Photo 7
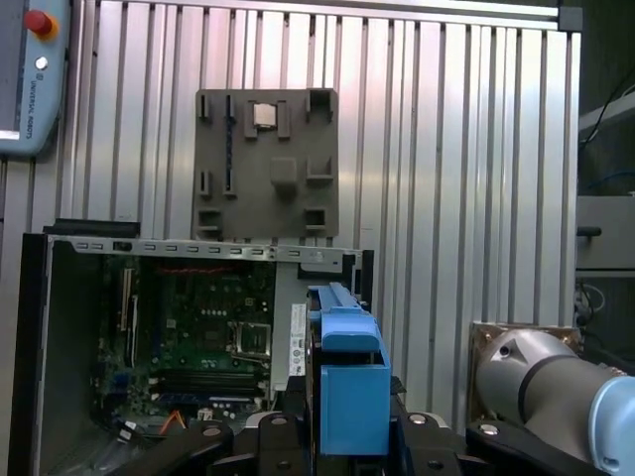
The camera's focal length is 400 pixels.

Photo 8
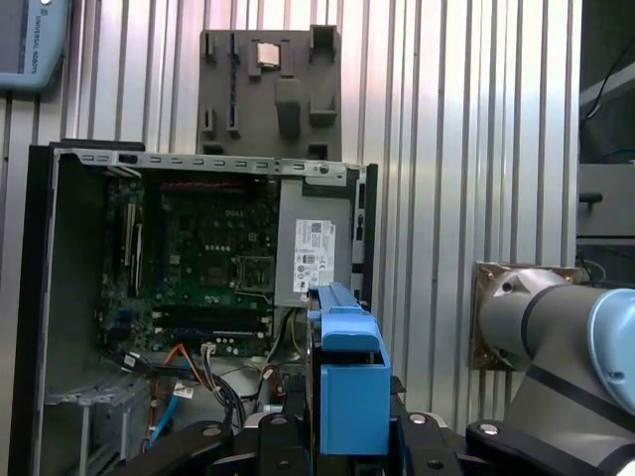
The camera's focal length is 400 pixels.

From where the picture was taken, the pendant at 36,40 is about 53.7 centimeters away.
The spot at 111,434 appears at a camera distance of 42.8 centimeters.
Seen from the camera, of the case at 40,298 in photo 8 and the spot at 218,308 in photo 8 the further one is the spot at 218,308 in photo 8.
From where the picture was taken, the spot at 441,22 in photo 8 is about 60.0 centimeters away.
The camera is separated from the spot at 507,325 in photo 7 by 58.2 centimeters.
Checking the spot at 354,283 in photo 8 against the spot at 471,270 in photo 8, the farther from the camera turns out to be the spot at 471,270 in photo 8.
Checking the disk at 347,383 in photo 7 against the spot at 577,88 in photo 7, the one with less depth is the disk at 347,383 in photo 7.
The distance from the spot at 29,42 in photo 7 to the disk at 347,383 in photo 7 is 66.2 centimeters.
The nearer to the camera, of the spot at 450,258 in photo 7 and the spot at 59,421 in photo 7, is the spot at 59,421 in photo 7.
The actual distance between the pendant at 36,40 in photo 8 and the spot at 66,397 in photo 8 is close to 47.7 centimeters.
